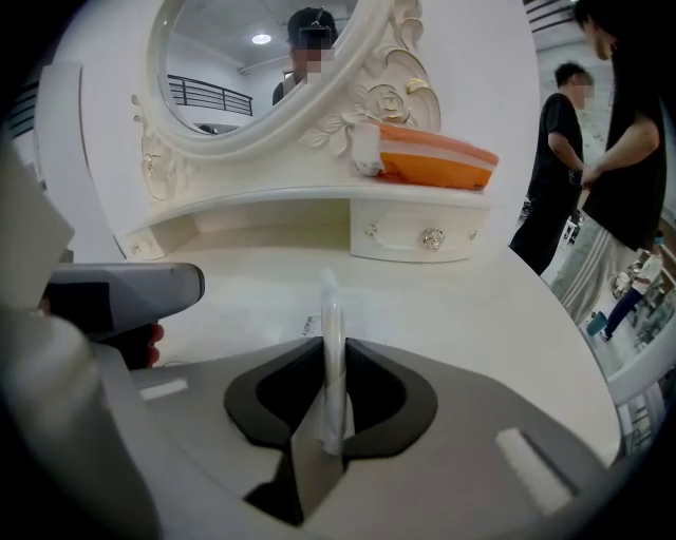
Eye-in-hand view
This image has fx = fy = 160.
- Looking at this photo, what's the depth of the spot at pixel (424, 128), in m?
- I'd say 0.167 m.
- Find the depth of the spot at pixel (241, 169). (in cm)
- Maybe 23.7 cm.
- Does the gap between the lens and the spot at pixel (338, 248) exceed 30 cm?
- No
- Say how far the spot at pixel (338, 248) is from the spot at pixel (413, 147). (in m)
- Estimated: 0.148 m.
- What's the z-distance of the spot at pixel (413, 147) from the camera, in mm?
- It's roughly 107 mm from the lens.
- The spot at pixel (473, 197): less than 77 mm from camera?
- No
